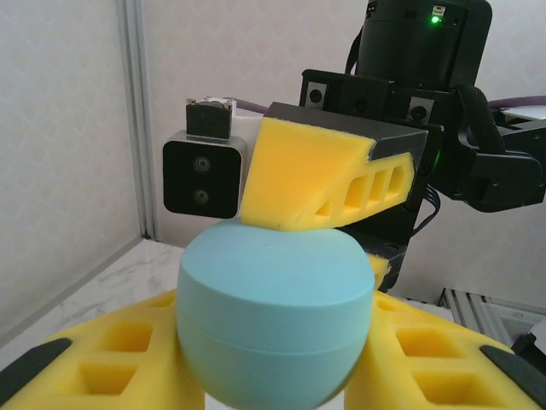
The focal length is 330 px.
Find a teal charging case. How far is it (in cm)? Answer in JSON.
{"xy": [274, 303], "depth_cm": 5.2}
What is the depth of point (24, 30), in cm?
48.8
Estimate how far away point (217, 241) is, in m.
0.07
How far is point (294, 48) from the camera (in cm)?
62.2
